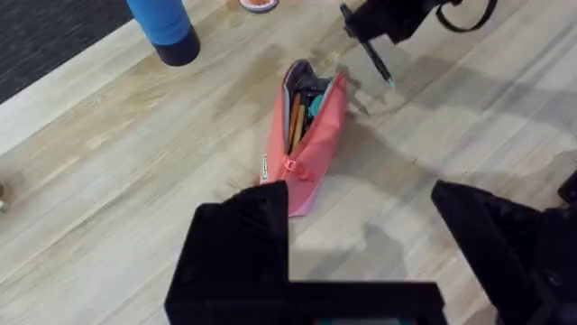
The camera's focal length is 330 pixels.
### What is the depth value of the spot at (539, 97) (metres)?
roughly 0.536 m

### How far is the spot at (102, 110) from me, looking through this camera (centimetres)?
roughly 54.9 cm

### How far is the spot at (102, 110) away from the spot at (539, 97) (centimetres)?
roughly 72.2 cm

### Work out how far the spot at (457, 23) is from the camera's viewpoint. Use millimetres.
roughly 582 mm

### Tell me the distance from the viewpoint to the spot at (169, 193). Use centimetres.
roughly 50.3 cm

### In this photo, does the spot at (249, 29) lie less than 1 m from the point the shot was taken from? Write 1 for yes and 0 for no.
1

